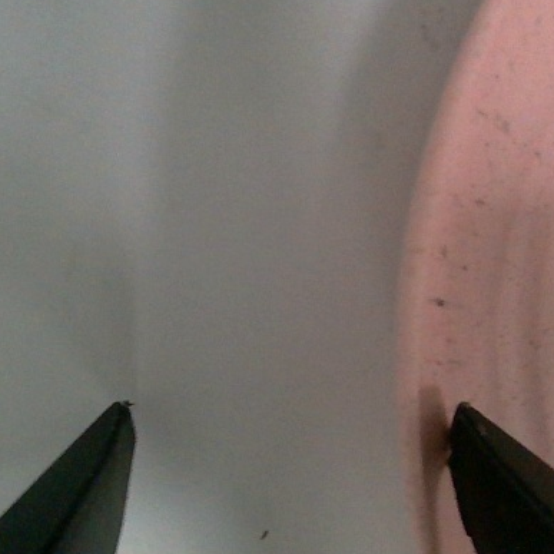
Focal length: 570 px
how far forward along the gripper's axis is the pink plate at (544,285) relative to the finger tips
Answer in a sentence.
Only counting the approach direction, the pink plate is forward of the fingertip plane by 0.016m.
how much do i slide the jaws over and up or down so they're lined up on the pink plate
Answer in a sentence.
In its own frame, the gripper should go toward the pink plate by 0.051m right and 0.016m up.
